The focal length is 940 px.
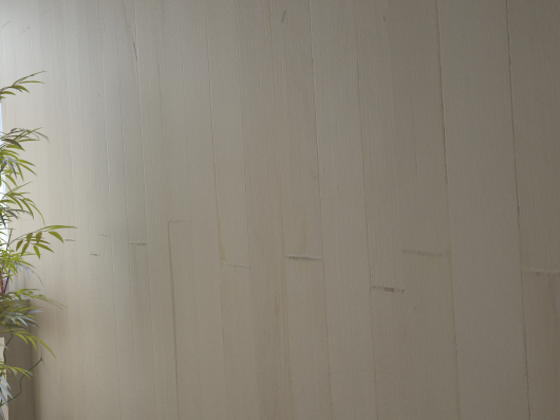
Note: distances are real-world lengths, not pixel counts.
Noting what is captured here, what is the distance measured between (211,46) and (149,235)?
30.6 inches

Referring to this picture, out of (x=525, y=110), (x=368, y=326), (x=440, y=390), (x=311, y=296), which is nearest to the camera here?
(x=525, y=110)

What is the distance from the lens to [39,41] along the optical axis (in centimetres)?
417

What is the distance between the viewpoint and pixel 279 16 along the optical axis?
2303 millimetres

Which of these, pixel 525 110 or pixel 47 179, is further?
pixel 47 179

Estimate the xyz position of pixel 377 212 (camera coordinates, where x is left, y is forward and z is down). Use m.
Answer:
(-0.20, 2.00, 0.00)

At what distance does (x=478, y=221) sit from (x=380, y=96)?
0.37m

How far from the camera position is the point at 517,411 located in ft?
5.53

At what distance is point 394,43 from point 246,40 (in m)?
0.64

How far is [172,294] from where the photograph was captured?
2982 millimetres

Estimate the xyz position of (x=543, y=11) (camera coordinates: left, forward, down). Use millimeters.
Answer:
(-428, 1573, -325)

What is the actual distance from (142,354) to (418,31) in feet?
5.92

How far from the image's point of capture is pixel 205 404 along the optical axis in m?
2.81

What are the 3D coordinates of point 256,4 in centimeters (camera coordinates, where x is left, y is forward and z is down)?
(6, 240, -53)

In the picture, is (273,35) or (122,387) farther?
(122,387)

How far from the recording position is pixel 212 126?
2660mm

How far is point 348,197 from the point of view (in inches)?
82.4

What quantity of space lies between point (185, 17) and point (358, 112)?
944mm

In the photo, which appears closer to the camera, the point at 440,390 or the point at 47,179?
the point at 440,390

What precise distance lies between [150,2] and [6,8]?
1.96 metres

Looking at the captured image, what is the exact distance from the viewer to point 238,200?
2550 mm

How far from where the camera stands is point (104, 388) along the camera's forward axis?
11.9 feet

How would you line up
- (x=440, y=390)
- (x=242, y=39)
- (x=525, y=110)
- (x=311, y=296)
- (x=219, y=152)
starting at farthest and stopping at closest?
(x=219, y=152)
(x=242, y=39)
(x=311, y=296)
(x=440, y=390)
(x=525, y=110)
